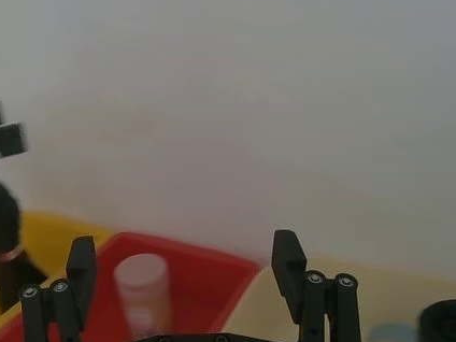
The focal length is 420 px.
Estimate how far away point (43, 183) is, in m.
0.58
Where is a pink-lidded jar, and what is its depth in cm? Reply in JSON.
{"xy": [142, 281], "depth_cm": 39.3}
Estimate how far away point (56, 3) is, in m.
0.45
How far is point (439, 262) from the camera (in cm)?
34.7
